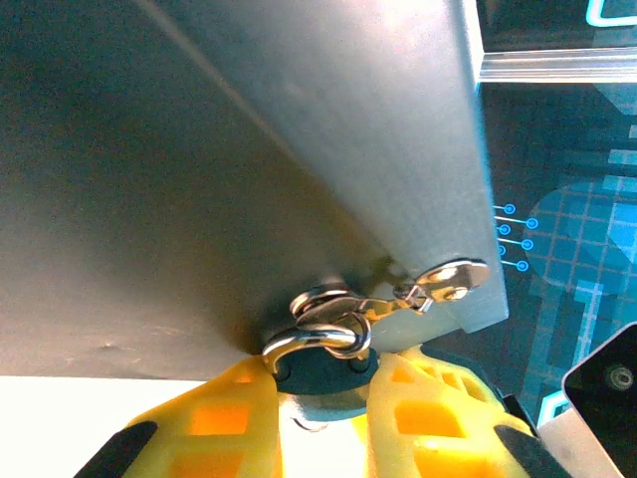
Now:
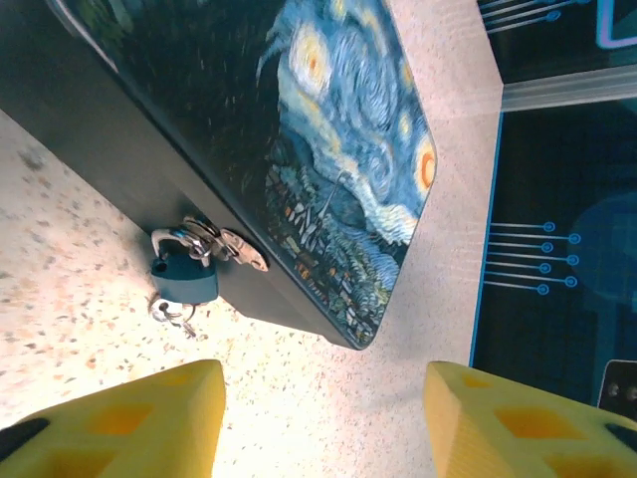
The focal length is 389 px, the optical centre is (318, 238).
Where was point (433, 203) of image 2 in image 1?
hidden
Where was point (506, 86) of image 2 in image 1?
[486, 54]
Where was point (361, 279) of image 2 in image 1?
hidden
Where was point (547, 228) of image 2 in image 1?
[508, 210]
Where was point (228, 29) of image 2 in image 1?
out of view
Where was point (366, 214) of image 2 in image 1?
hidden
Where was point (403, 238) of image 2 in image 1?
hidden
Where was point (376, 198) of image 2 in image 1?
hidden
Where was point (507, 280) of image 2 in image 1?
hidden
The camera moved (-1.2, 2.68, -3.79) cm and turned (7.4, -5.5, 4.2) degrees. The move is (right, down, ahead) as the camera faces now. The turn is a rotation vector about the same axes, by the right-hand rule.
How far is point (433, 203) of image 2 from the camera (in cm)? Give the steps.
Match in image 1: hidden, so can't triangulate
Depth by eye ≈ 45.0 cm
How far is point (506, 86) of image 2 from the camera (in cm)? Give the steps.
Match in image 1: (486, 54)
Lens distortion: small
Without the rotation = (486, 54) rotated by (-7.4, 5.5, -4.2) degrees = (510, 93)
Disparity in y = 93 − 86 = 7 px, too small to triangulate
Depth by eye ≈ 73.6 cm
